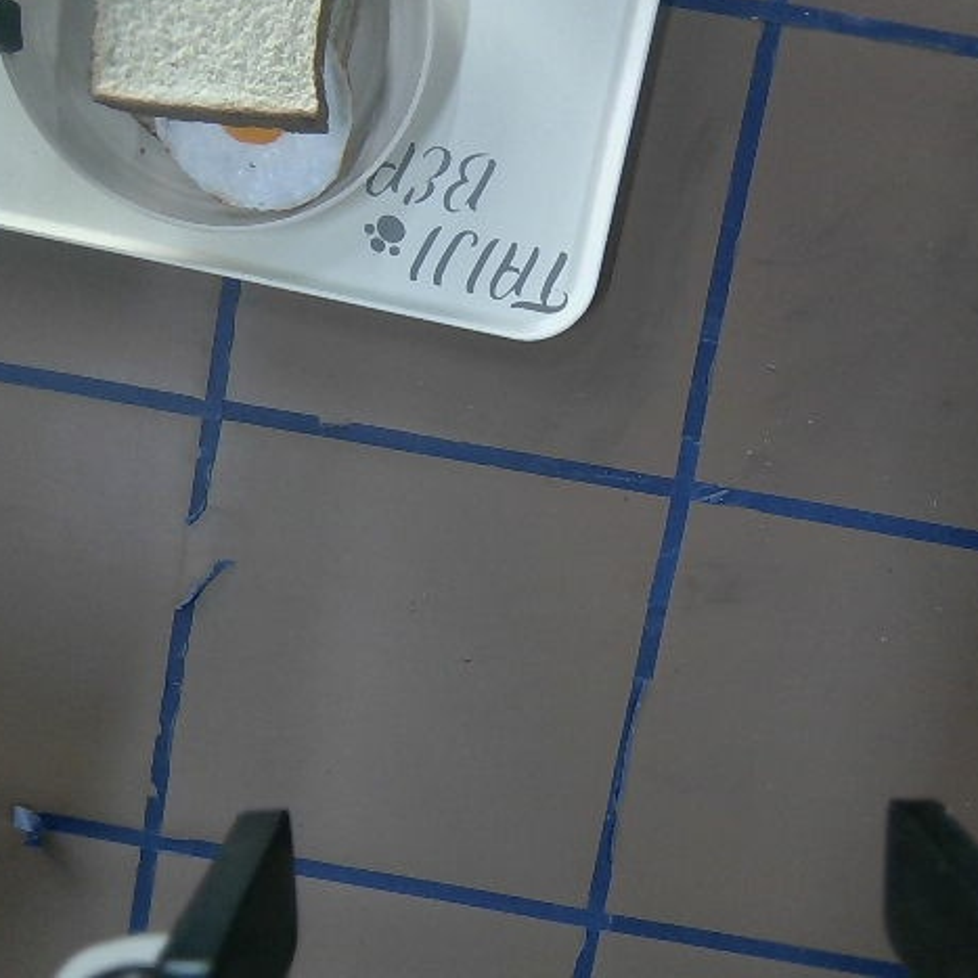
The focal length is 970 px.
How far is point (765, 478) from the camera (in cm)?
49.8
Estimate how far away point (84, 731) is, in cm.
51.3
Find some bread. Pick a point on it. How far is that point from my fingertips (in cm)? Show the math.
Where the fingertips would meet: pixel (584, 833), depth ~ 16.0 cm
Bread: pixel (216, 47), depth ~ 42.0 cm
Ahead = object depth - fingertip depth = 42.0 - 16.0 = 26.0 cm
Right of the fingertips ~ -14.2 cm
Down from the fingertips ~ -24.4 cm
Straight-line distance = sqrt(ahead**2 + right**2 + down**2) = sqrt(26.0**2 + (-14.2)**2 + (-24.4)**2) = 38.4 cm
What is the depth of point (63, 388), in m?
0.499
